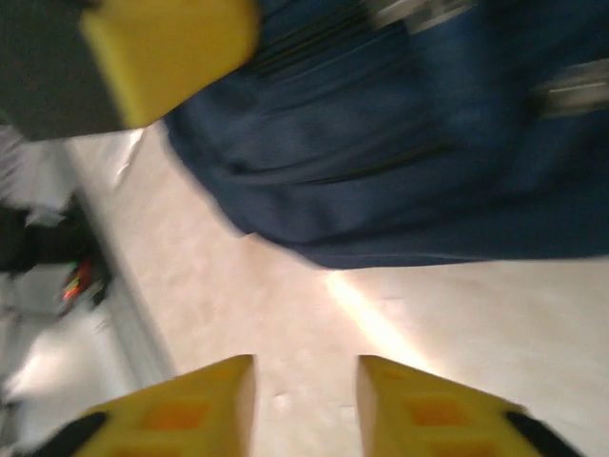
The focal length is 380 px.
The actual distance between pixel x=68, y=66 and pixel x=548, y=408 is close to 0.205m.
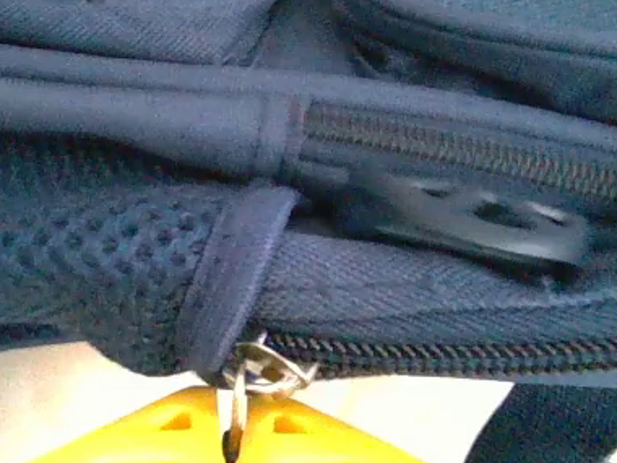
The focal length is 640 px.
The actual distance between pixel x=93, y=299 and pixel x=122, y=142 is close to 0.030m.
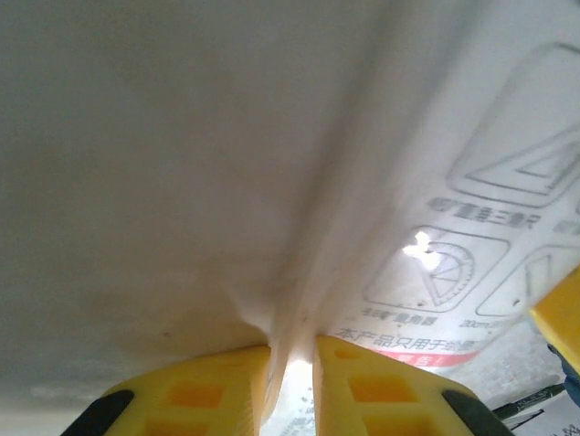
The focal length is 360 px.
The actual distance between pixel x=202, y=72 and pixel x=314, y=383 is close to 0.075m.
